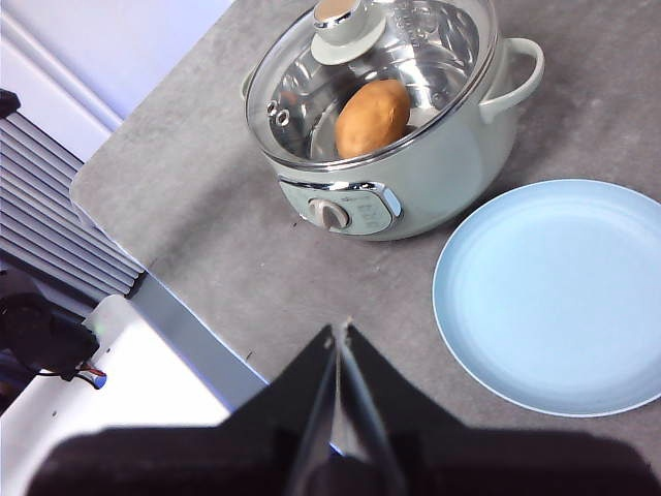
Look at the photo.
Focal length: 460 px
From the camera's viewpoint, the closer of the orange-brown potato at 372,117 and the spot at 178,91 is the orange-brown potato at 372,117.
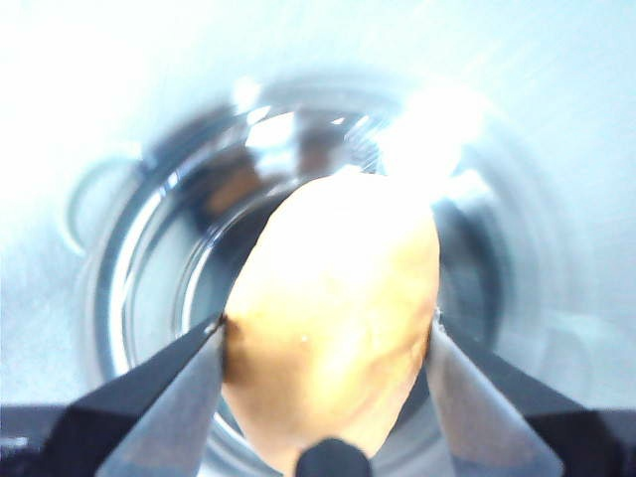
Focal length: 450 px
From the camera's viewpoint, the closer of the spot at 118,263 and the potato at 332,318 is the potato at 332,318.
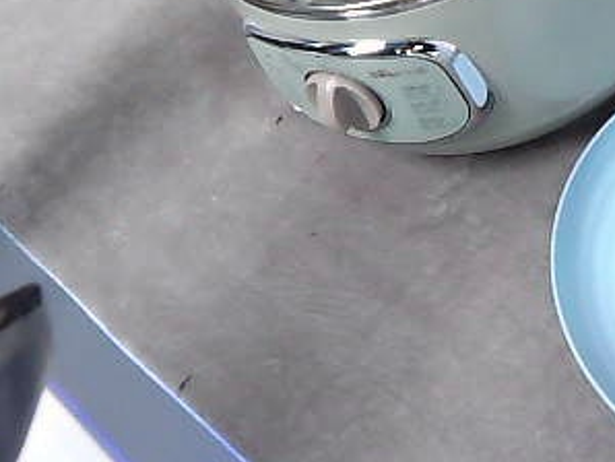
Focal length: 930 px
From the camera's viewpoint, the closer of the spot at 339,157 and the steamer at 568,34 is the steamer at 568,34.
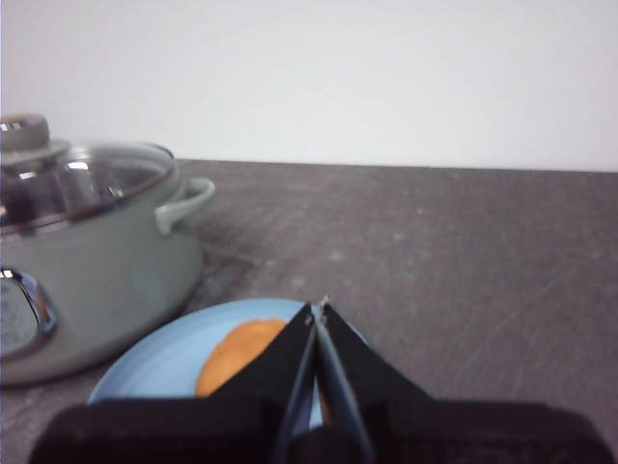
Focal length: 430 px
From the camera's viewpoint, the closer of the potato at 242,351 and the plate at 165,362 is the potato.
